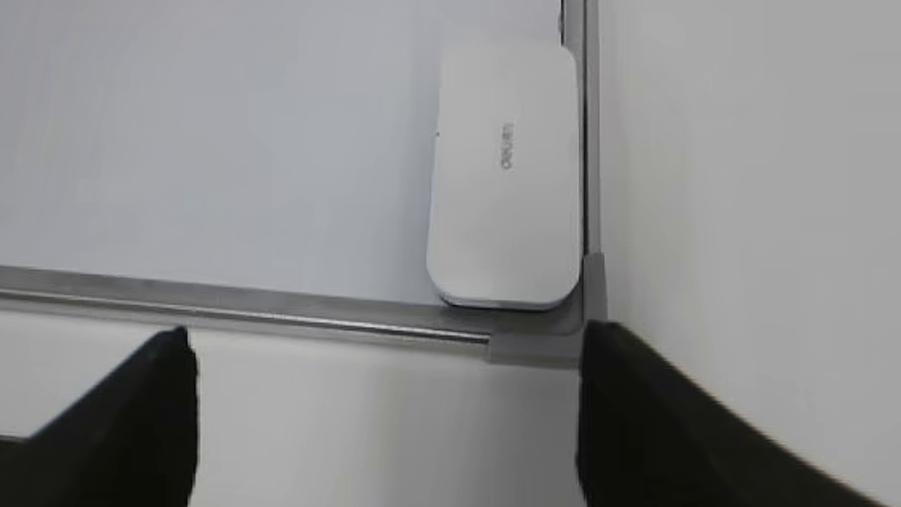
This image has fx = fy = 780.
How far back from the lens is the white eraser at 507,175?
About 0.333 m from the camera.

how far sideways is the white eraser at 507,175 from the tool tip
That's 0.056 m right.

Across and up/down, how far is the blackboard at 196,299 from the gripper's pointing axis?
Go 0.080 m left and 0.107 m down.

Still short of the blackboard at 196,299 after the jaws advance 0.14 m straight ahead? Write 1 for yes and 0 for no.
1

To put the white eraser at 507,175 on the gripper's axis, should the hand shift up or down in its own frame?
Move the gripper down.

